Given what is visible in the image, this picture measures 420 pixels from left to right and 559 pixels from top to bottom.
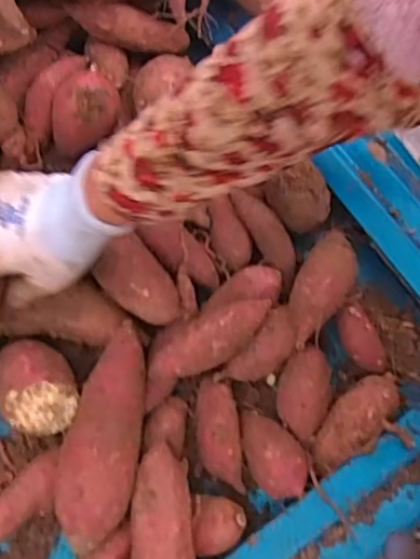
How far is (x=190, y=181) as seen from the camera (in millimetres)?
385

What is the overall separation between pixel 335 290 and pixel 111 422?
199 millimetres

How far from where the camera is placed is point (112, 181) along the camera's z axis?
397mm

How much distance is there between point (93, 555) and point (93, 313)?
0.171 meters

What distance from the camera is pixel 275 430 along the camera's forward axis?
513 millimetres

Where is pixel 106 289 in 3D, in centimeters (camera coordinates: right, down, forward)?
(-8.8, 0.5, 53.6)

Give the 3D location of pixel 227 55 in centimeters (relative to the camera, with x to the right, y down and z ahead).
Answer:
(1.0, -12.9, 33.1)

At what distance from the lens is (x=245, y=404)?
1.770 feet

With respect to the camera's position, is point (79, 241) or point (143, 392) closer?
point (79, 241)

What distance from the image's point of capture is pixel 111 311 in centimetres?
53.6

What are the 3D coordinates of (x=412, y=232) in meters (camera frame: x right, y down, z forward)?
(0.179, -0.043, 0.531)

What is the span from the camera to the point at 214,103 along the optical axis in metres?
0.338

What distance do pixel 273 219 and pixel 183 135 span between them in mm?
206

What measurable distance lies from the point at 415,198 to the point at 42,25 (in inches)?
15.70

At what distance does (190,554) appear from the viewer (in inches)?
18.26

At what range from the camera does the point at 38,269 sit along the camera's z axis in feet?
1.492

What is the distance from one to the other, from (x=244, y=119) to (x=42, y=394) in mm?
288

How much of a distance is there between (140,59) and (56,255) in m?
0.263

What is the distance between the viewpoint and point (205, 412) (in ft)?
1.690
